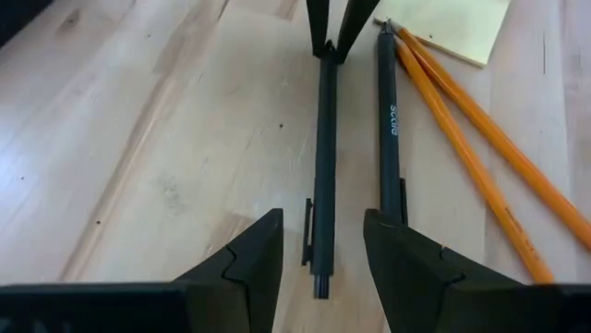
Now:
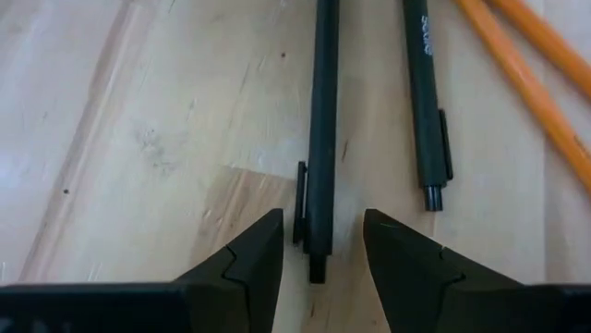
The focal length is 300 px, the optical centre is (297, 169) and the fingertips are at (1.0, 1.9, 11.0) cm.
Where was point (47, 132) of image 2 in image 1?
[89, 173]
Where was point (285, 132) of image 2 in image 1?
[278, 188]
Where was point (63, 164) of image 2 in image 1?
[98, 200]
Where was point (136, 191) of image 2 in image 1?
[154, 226]
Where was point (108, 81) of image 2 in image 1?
[143, 134]
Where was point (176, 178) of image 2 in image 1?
[188, 218]
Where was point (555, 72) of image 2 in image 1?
[497, 157]
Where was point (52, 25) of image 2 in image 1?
[104, 89]
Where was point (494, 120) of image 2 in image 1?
[446, 192]
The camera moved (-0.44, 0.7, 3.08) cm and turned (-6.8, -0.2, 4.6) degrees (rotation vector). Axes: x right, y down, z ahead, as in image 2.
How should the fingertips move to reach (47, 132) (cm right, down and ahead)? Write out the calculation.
Same point in image 1: (89, 173)
Lens distortion: small
Without the rotation = (89, 173) rotated by (6.8, 0.2, -4.6) degrees = (90, 154)
Shift in x = 90 - 47 = 43 px
Pixels from centre = 90 - 297 = -207 px
Depth = (focal length × move right - pixels from centre × move ahead) / shift = (300 × (-0.44) - (-207) × 3.08) / 43 = (-132 - (-637.56)) / 43 = 505.56 / 43 = 11.8 cm
Right of the camera ≈ -10.0 cm
Down from the camera ≈ -1.5 cm
From the fingertips = (right, down, depth) - fingertips = (-10.0, -1.5, 11.8) - (1.0, 1.9, 11.0) = (-11.0, -3.4, 0.8) cm
Between the fingers? no
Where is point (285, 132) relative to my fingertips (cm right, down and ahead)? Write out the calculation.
Same point in image 1: (278, 188)
Lens distortion: small
Without the rotation = (278, 188) rotated by (6.8, 0.2, -4.6) degrees = (279, 154)
Shift in y = 154 - 132 = 22 px
Pixels from centre = 154 - 169 = -15 px
Depth = (focal length × move down - pixels from centre × move ahead) / shift = (300 × 0.7 - (-15) × 3.08) / 22 = (210 - (-46.2)) / 22 = 256.2 / 22 = 11.6 cm
Right of the camera = (x - centre x) × depth / focal length = (285 - 297) × 11.6 / 300 = -0.5 cm
Down from the camera = (y - centre y) × depth / focal length = (132 - 169) × 11.6 / 300 = -1.4 cm
From the fingertips = (right, down, depth) - fingertips = (-0.5, -1.4, 11.6) - (1.0, 1.9, 11.0) = (-1.5, -3.3, 0.6) cm
Between the fingers? no
